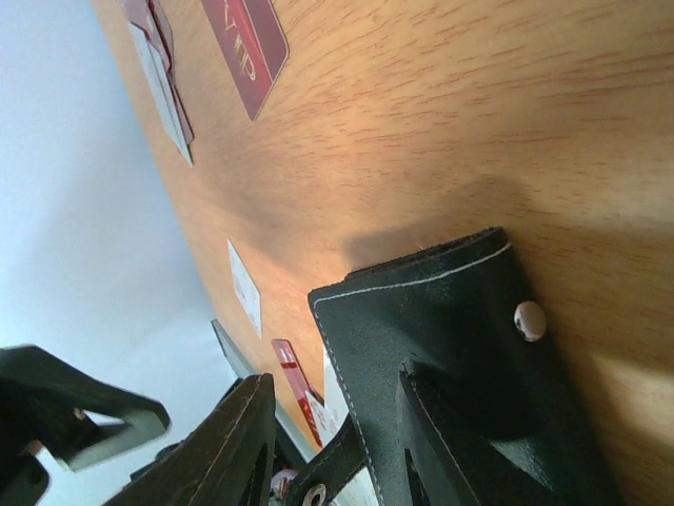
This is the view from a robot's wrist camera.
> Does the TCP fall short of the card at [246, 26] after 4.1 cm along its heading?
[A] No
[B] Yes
[B] Yes
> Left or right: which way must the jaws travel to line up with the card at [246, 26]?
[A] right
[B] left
[B] left
